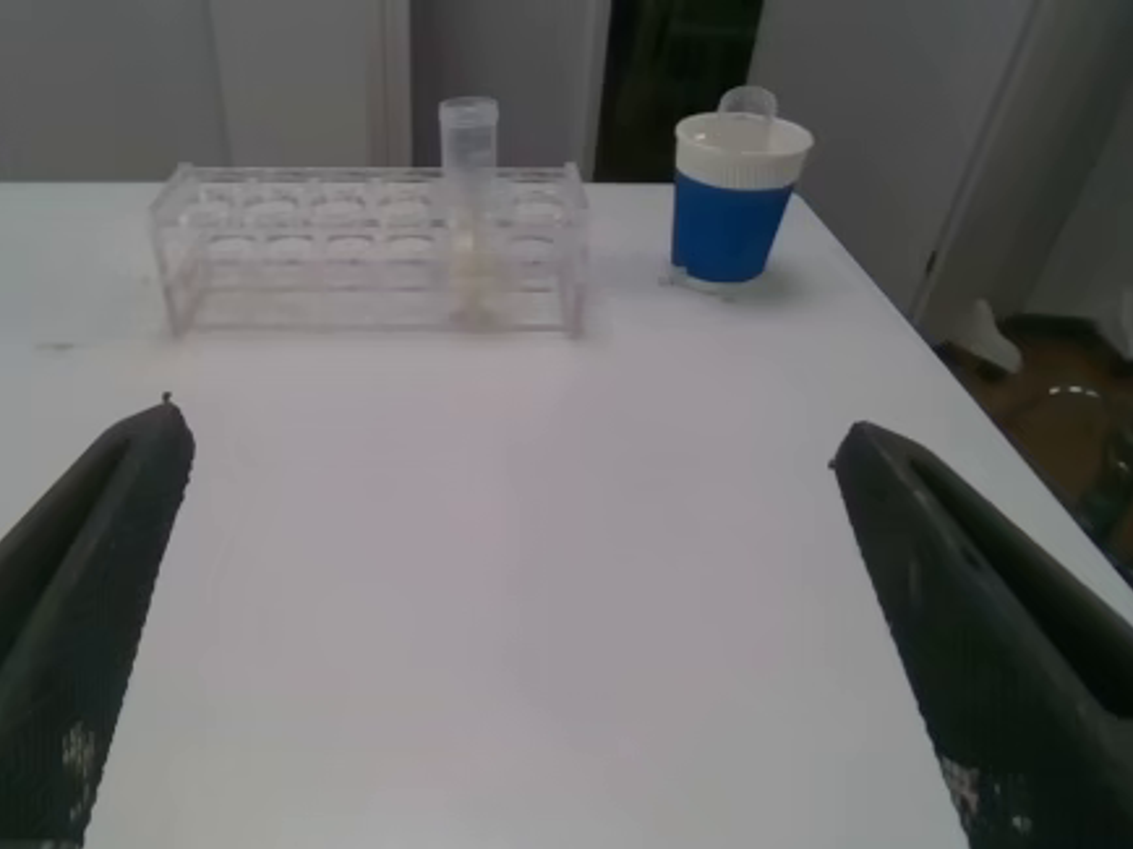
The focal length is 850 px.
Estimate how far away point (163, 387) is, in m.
0.450
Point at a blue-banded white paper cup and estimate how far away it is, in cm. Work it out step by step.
Pixel: (742, 147)
Endpoints: (689, 280), (762, 90)
Apparent size = √((762 − 689)² + (280 − 90)²) = 204 px
Real size ≈ 11.6 cm
Depth = focal length × real size / apparent size = 850 × 11.6 / 204 = 48.3 cm
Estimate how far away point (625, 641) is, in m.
0.317
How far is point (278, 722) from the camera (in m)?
0.292
